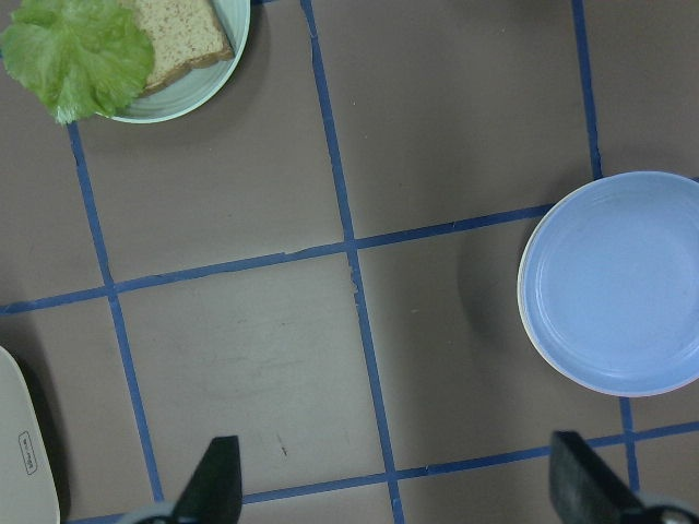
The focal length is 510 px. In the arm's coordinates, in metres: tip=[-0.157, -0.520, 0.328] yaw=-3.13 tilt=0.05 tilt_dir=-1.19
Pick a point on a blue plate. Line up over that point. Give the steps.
Blue plate: at (607, 286)
Where the gripper would land: (374, 299)
Error right in the image ≈ 0.223 m
Error up in the image ≈ 0.009 m
Image right, in the arm's axes = (cos(yaw), sin(yaw)) = (cos(-3.13), sin(-3.13)) = (-1.000, -0.012)
Image up, in the arm's axes = (-sin(yaw), cos(yaw)) = (0.012, -1.000)
Move = error right * image right + error up * image up = 0.223 * (-1.000, -0.012) + 0.009 * (0.012, -1.000) = (-0.223, -0.012) m
Goal = tip + move = (-0.157, -0.520) + (-0.223, -0.012) = (-0.380, -0.532) m
Length of the move = sqrt((-0.223)^2 + (-0.012)^2) = 0.223 m
Already lined up (within 0.02 m)? 0.223 >= 0.02, so no
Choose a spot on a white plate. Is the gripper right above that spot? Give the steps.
White plate: at (194, 87)
Where the gripper would land: (374, 299)
Error right in the image ≈ -0.164 m
Error up in the image ≈ 0.204 m
Image right, in the arm's axes = (cos(yaw), sin(yaw)) = (cos(-3.13), sin(-3.13)) = (-1.000, -0.012)
Image up, in the arm's axes = (-sin(yaw), cos(yaw)) = (0.012, -1.000)
Move = error right * image right + error up * image up = -0.164 * (-1.000, -0.012) + 0.204 * (0.012, -1.000) = (0.166, -0.202) m
Goal = tip + move = (-0.157, -0.520) + (0.166, -0.202) = (0.009, -0.722) m
Length of the move = sqrt(0.166^2 + (-0.202)^2) = 0.261 m
Lined up (within 0.02 m)? 0.261 >= 0.02, so no
